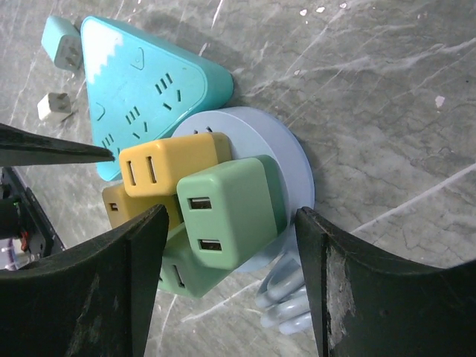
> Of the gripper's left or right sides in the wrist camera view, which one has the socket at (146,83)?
Left.
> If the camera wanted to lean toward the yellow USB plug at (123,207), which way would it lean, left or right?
Left.
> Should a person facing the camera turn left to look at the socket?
No.
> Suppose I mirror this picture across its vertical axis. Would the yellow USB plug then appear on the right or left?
Right.
